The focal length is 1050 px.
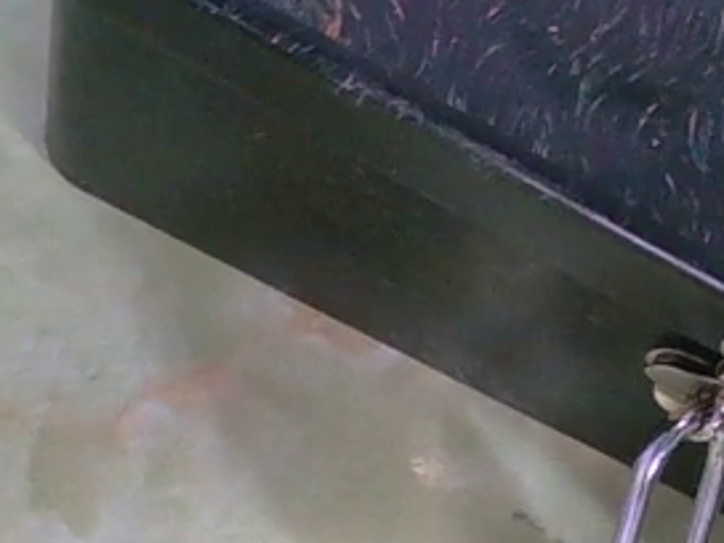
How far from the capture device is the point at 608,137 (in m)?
0.141

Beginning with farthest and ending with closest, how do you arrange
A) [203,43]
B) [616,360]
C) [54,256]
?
[54,256]
[616,360]
[203,43]

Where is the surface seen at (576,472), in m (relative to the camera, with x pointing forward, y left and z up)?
(0.219, -0.046, -0.043)

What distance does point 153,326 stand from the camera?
7.95 inches

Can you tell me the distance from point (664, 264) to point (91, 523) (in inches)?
4.40

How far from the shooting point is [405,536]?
0.671 feet

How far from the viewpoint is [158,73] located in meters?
0.153

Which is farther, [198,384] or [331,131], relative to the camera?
[198,384]

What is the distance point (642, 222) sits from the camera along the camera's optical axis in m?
0.138

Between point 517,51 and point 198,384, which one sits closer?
point 517,51

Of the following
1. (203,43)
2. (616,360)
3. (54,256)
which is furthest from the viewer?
(54,256)

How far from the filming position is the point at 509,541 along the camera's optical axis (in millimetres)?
211

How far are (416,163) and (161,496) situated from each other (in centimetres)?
8.9

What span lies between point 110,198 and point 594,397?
3.92 inches

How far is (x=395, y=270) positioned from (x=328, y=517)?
0.053m

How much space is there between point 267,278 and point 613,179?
87 mm

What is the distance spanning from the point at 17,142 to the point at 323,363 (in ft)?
0.239

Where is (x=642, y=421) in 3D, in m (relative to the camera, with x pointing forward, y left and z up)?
(0.198, -0.054, -0.029)

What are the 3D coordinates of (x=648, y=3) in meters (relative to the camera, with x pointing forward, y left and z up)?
(0.149, -0.041, 0.038)

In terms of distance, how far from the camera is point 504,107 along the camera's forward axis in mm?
137

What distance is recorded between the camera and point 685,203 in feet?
0.464

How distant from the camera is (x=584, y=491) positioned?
0.219 metres

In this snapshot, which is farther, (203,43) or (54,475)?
(54,475)
